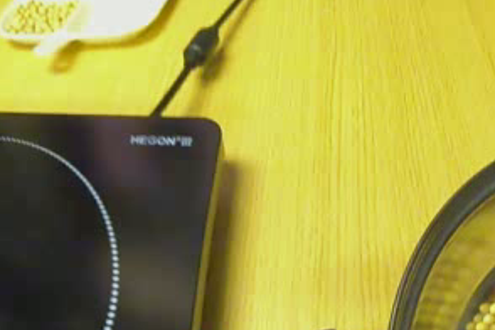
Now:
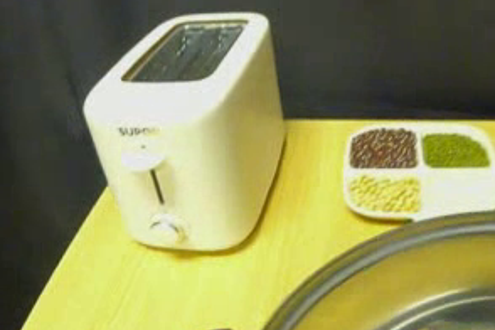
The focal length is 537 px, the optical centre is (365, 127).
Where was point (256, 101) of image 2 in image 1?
out of view
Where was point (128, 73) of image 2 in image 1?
out of view
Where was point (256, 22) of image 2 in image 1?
out of view
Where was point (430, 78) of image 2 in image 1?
out of view
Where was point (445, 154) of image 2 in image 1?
out of view
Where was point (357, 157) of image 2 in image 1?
out of view
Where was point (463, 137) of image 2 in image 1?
out of view
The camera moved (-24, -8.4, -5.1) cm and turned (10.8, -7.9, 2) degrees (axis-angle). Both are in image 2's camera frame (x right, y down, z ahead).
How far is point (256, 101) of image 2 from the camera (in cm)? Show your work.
Same point in image 1: out of view, so can't triangulate
Depth by eye ≈ 46.5 cm
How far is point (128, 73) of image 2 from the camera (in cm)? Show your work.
Same point in image 1: out of view, so can't triangulate
Depth by eye ≈ 41.3 cm
